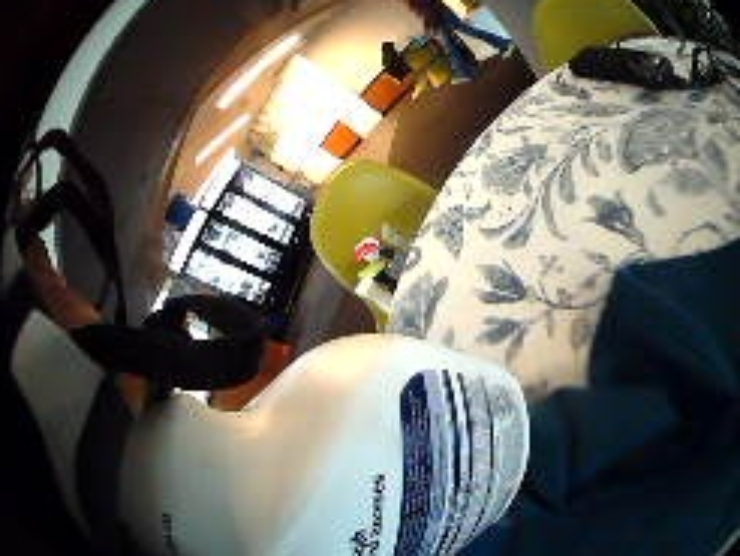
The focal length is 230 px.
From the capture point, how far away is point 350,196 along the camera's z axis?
0.633 m

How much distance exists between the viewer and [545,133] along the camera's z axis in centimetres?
18.8

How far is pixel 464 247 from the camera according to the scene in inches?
9.03

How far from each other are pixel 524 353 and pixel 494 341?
0.028 metres

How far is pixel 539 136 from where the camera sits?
0.196m

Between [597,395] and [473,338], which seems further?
[473,338]

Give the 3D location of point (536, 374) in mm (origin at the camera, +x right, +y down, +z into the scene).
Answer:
(115, 69, 124)

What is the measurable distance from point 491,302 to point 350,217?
1.761ft

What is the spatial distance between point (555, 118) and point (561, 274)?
0.719 feet

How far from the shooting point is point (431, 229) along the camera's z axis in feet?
0.936

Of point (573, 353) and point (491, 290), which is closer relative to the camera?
point (573, 353)

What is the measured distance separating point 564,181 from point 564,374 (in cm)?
17.4

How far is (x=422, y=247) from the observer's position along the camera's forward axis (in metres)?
0.285

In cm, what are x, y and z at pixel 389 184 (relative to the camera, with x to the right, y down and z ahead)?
(4.7, -25.3, 59.1)

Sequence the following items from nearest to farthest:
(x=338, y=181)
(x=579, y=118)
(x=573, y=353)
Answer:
(x=573, y=353) < (x=579, y=118) < (x=338, y=181)

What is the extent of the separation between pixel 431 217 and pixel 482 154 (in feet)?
0.391

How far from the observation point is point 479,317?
0.183 meters

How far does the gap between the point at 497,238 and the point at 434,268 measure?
0.079 meters

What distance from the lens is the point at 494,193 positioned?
0.735 ft

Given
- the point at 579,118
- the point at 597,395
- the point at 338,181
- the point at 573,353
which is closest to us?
the point at 597,395

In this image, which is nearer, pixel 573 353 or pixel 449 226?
pixel 573 353

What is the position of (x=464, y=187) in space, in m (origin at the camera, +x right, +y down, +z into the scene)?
(0.121, -0.121, 0.270)

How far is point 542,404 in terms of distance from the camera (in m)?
0.105
